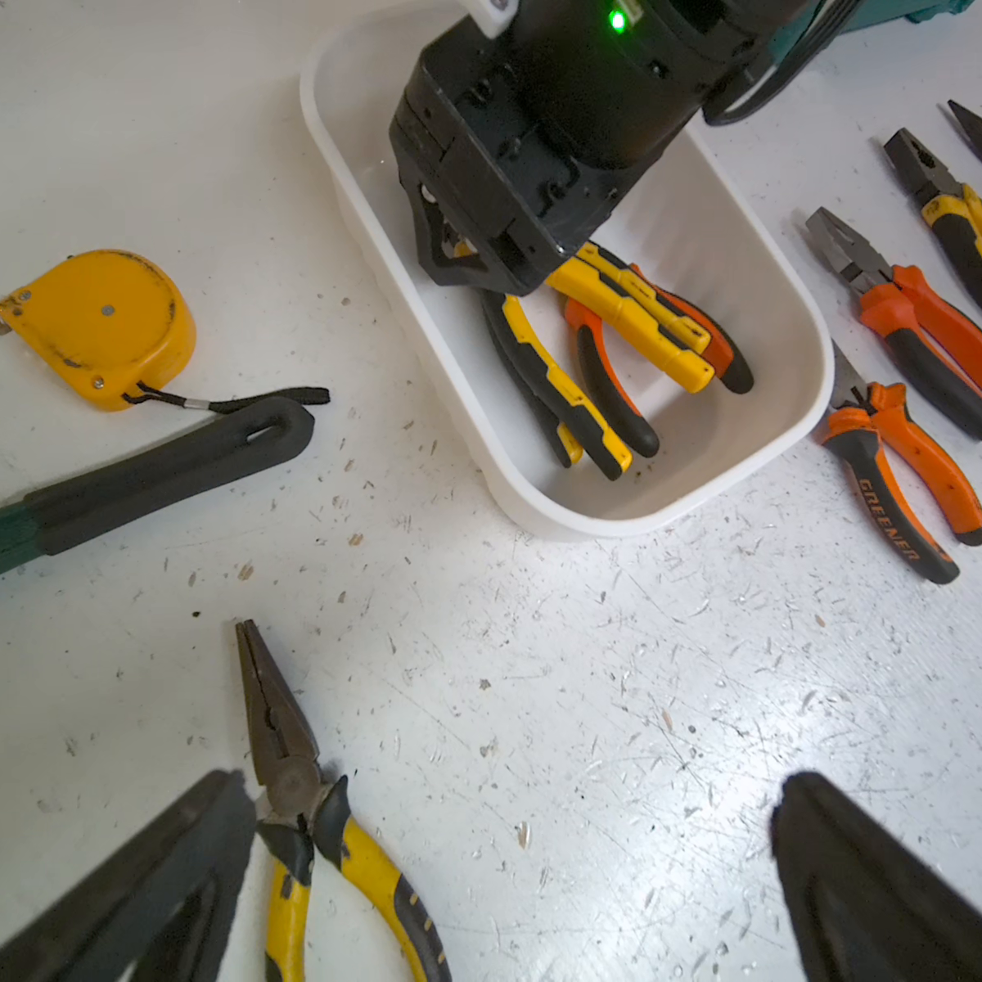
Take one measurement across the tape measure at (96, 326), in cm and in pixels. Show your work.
Actual size ≈ 5.8 cm
Edges: (58, 375), (149, 261)
Apparent size = sqrt((149 - 58)^2 + (375 - 261)^2) = 146 px
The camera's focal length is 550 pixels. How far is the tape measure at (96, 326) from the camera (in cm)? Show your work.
Distance from the camera = focal length * actual size / apparent size = 550 * 5.8 / 146 = 21.8 cm
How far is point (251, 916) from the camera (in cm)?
19.5
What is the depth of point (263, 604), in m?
0.225
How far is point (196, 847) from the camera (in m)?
0.079
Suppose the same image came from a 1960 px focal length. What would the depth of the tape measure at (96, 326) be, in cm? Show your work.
Distance from the camera = focal length * actual size / apparent size = 1960 * 5.8 / 146 = 77.9 cm
